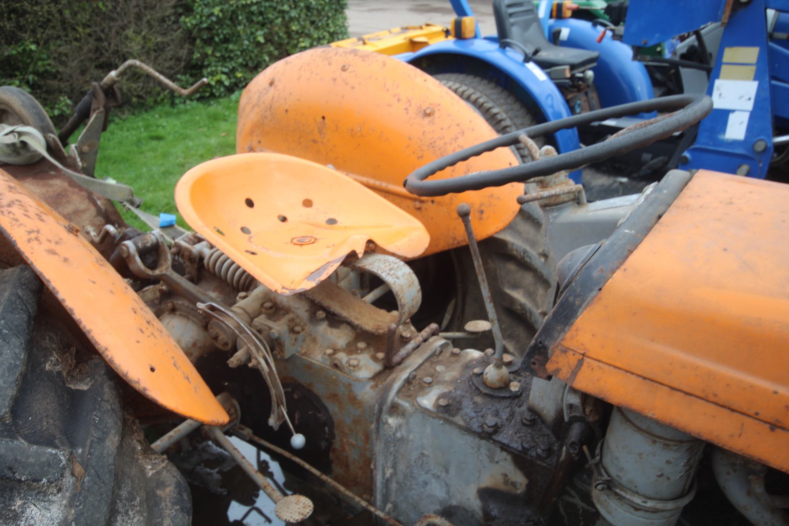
Question: closest to cam between the rusty orange mudguard at x=375, y=132 and the black steering wheel at x=565, y=160?
Answer: The black steering wheel

Question: I'm about to grab the rusty orange mudguard at x=375, y=132. How wide is it?
Answer: 33 cm

Question: Estimate the physical length of the black steering wheel at x=565, y=160 from the picture.
Answer: 51 cm

Question: Measure how far the blue tractor fender at x=504, y=76 and the black steering wheel at x=565, y=160 are from each other.
Answer: 151 cm

